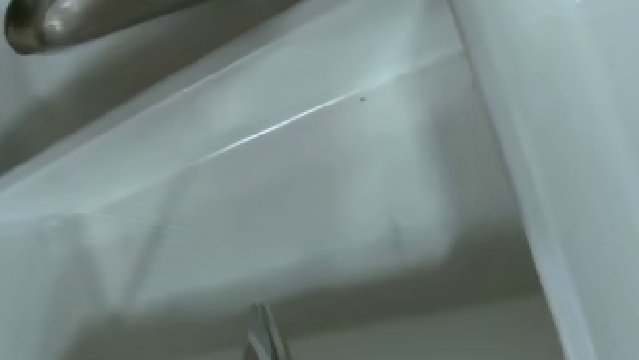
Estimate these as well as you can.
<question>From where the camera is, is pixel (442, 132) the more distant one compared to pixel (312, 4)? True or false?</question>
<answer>True.</answer>
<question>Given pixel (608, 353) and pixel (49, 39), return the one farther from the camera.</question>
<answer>Pixel (49, 39).</answer>
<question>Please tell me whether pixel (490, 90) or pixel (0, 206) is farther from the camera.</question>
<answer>Pixel (0, 206).</answer>
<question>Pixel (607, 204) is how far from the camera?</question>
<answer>15.0 cm.</answer>
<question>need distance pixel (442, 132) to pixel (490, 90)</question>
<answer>5.6 cm.</answer>
